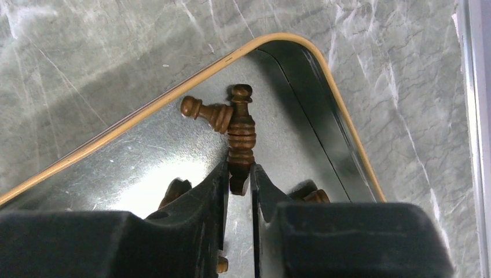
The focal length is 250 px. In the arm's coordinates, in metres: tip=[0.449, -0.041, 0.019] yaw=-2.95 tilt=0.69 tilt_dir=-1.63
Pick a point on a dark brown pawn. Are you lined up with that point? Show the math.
Dark brown pawn: pixel (241, 127)
Where the gripper would land, going straight down: (240, 169)
Gap right in the image ~ 0.001 m
Gap up in the image ~ 0.025 m
Image right, in the arm's axes = (cos(yaw), sin(yaw)) = (cos(-2.95), sin(-2.95)) = (-0.982, -0.190)
Image up, in the arm's axes = (-sin(yaw), cos(yaw)) = (0.190, -0.982)
Move = gap right * image right + gap up * image up = 0.001 * (-0.982, -0.190) + 0.025 * (0.190, -0.982) = (0.004, -0.025) m
New position = tip + move = (0.449, -0.041) + (0.004, -0.025) = (0.453, -0.066) m
Distance to move = sqrt(0.004**2 + (-0.025)**2) = 0.025 m
Lined up (within 0.02 m)? 0.025 >= 0.02, so no
